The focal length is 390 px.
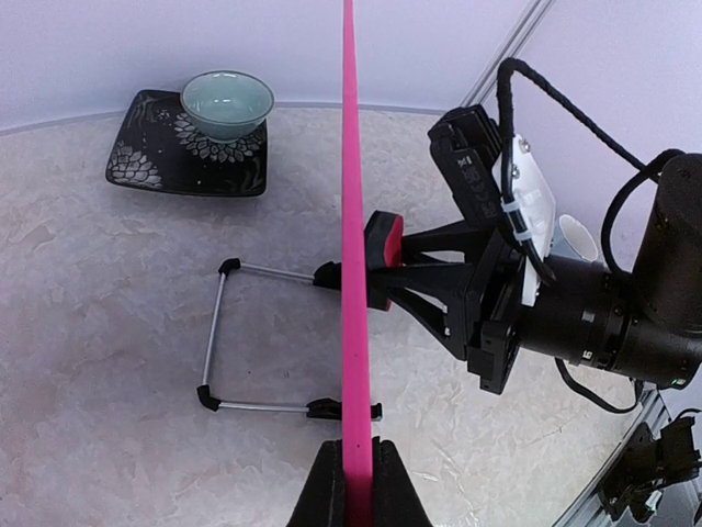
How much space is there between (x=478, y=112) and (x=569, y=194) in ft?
2.163

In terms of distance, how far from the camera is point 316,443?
32.7cm

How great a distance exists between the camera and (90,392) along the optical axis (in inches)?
10.66

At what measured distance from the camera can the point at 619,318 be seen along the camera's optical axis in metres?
0.160

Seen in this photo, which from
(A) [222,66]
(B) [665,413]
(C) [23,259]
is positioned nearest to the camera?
(C) [23,259]

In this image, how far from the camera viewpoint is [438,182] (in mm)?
620

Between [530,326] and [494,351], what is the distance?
0.085 feet

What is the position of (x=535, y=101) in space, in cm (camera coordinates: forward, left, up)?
(70.1, -38.4, 34.0)

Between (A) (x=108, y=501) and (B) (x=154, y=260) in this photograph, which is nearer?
(A) (x=108, y=501)

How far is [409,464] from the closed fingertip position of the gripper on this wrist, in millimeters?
295

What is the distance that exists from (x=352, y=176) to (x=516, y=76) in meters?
0.795

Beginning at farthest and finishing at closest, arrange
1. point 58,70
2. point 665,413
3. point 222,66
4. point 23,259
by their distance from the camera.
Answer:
point 665,413, point 222,66, point 58,70, point 23,259

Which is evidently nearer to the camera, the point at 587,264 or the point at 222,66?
the point at 587,264

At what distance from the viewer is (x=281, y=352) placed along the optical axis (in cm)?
36.4

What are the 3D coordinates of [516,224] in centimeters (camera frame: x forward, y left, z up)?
(15.3, -6.9, 1.7)

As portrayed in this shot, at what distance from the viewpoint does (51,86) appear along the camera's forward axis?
0.378 metres

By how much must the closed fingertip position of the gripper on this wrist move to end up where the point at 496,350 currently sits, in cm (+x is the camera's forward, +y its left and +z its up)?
(8.1, -6.8, 0.9)

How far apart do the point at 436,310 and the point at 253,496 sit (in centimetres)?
21.9

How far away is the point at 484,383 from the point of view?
7.81 inches

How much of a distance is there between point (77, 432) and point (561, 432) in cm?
54.8

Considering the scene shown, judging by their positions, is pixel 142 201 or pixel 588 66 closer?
pixel 142 201

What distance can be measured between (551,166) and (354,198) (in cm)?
73.9

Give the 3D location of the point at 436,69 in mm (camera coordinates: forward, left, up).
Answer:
(698, -168, 389)

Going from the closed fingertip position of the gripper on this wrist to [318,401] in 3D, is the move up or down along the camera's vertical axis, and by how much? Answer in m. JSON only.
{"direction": "down", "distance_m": 0.077}

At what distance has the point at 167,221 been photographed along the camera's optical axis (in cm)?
39.5

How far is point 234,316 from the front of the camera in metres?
0.366

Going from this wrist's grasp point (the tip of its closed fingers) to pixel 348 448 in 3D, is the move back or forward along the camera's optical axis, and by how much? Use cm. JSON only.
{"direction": "back", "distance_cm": 1.7}
